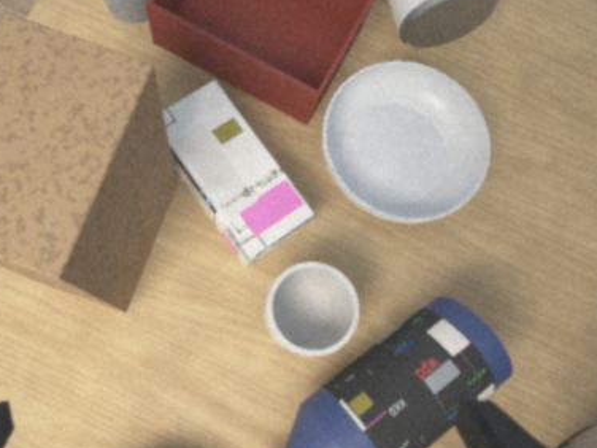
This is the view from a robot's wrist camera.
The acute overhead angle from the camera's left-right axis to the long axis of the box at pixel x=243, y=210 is 53 degrees.
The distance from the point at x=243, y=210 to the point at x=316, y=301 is 84mm.
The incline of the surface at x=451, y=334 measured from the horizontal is 28 degrees.
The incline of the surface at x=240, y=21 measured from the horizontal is 0 degrees.
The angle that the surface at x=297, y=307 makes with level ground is 0 degrees.
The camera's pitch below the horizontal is 73 degrees.
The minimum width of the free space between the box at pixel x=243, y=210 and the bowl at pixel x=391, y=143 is 26mm.
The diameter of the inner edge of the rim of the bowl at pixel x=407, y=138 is 119mm.
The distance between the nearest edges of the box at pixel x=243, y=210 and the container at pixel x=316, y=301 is 21mm.
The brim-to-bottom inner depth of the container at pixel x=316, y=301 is 44mm.
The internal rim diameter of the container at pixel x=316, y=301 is 52mm.
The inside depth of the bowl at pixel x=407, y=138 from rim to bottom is 27mm.
